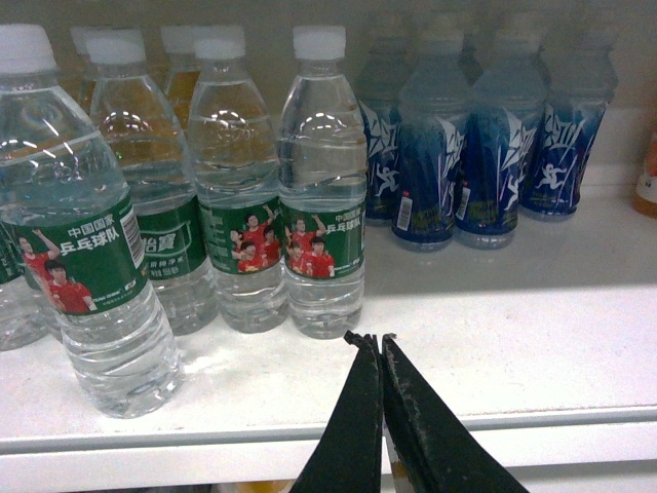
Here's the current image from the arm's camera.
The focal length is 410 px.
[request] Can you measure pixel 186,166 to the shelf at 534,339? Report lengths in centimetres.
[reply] 29.3cm
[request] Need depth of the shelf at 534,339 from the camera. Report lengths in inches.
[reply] 12.9in
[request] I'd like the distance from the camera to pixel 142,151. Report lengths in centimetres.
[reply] 26.1cm
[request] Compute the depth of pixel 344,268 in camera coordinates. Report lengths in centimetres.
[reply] 29.5cm
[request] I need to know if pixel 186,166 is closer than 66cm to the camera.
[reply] Yes
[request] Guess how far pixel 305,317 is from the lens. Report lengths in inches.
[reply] 12.7in
